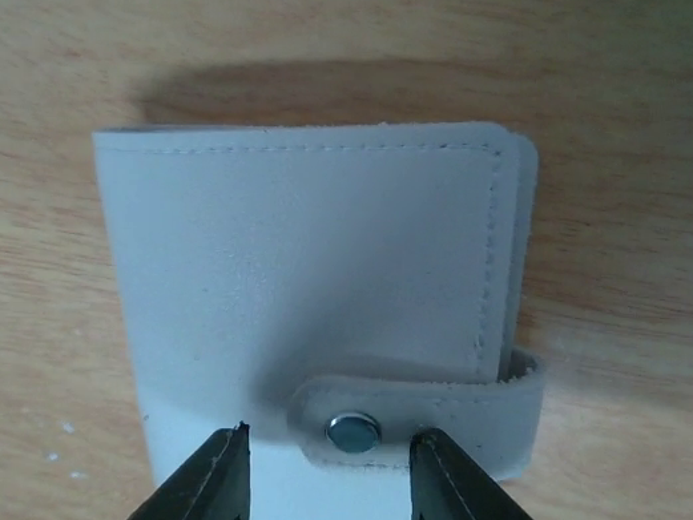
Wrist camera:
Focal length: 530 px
**Question:** At what distance from the camera does the metal snap at (353, 432) appear, in cm? Number only.
**Answer:** 9.1

**Question:** Depth comparison between the spot at (16, 496) and the holder at (303, 262): which is farther?
**Answer:** spot at (16, 496)

**Question:** What's the depth to the spot at (266, 246), in cm? Number only.
**Answer:** 8.7

**Question:** Distance of the spot at (519, 460) from the lens, in cm? Number only.
**Answer:** 9.3

**Question:** does the camera sit more than 20 cm from the spot at (220, 491)
**Answer:** no

**Question:** Estimate the real-world distance between the spot at (220, 491) and the spot at (16, 496). Report lengths in cm. Number only.
**Answer:** 11.7

**Question:** Estimate depth: the spot at (434, 154). Report lengths in cm. Number only.
**Answer:** 7.8

